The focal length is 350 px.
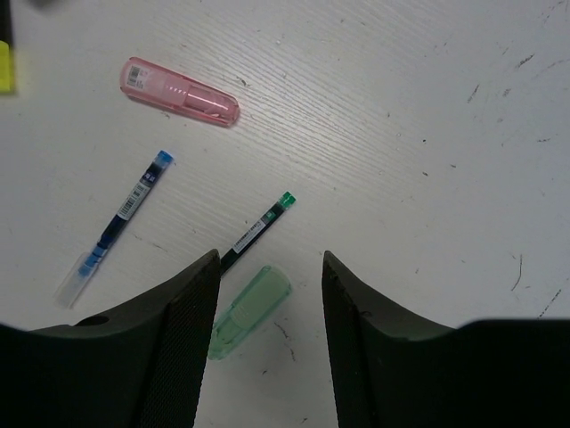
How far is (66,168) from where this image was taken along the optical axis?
10.27 inches

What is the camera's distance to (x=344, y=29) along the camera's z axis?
25.4 centimetres

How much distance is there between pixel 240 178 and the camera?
0.26m

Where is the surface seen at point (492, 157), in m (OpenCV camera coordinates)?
(0.157, -0.047, 0.262)

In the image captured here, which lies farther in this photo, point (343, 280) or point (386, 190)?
point (386, 190)

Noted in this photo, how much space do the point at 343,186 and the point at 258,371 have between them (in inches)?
6.24

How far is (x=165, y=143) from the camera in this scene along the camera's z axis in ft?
0.85

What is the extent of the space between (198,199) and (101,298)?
10.9 cm

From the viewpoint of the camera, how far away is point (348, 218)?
265mm

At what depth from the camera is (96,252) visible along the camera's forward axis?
258 mm

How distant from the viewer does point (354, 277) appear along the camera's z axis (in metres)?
0.12

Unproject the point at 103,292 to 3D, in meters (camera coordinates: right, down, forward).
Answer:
(-0.141, 0.056, 0.268)

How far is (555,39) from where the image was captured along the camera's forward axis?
0.26 metres

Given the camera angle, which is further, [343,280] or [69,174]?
[69,174]

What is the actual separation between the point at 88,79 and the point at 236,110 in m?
0.11

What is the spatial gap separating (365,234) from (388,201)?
0.03 meters

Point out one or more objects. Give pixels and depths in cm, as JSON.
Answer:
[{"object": "pink eraser", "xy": [177, 92], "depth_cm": 24.5}, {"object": "pale-green cap", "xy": [248, 312], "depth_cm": 25.8}, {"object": "blue pen", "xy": [116, 228], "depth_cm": 25.7}, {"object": "green-tipped pen", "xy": [259, 228], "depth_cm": 25.7}]
